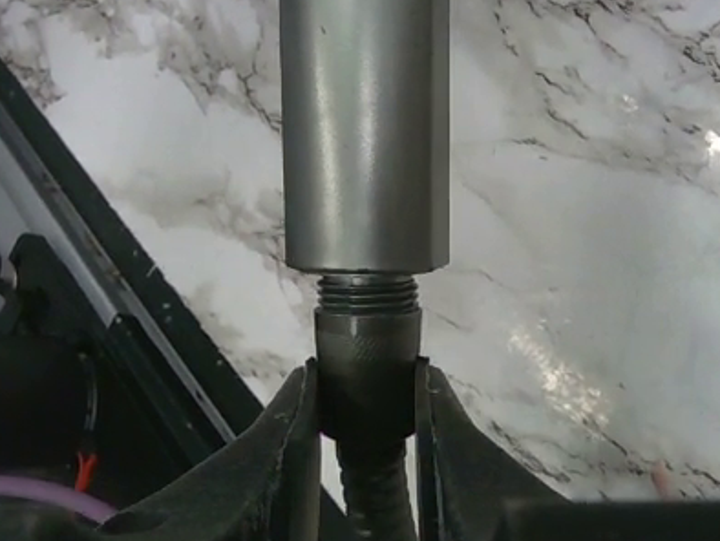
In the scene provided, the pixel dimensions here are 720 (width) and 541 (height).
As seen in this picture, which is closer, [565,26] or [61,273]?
[565,26]

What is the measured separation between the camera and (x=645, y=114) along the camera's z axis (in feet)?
0.690

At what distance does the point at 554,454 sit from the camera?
8.49 inches

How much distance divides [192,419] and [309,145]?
0.215m

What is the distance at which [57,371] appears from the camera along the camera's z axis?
328 millimetres

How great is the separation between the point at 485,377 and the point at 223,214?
14.3cm

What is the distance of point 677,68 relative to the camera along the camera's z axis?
0.206 meters

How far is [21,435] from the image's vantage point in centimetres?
30.8

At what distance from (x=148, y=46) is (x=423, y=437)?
0.307 metres

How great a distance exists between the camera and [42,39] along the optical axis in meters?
0.424

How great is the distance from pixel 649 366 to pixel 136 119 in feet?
0.893

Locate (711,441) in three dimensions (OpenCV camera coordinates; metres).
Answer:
(0.096, 0.047, 0.189)

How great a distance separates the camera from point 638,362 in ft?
0.668

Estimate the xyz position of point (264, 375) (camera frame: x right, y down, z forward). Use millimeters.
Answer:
(-39, 43, 292)

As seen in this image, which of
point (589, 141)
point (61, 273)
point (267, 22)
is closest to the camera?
point (589, 141)

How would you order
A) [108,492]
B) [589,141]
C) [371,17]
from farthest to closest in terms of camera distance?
[108,492] → [589,141] → [371,17]

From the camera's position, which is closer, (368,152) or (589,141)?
(368,152)

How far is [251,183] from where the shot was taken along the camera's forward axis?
308 millimetres

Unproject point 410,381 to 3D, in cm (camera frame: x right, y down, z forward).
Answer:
(1.0, 2.2, 14.1)

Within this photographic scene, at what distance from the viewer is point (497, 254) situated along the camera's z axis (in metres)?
0.235

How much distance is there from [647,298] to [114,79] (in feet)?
0.958

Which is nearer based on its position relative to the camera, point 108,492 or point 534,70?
point 534,70

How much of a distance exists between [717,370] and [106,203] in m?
0.297
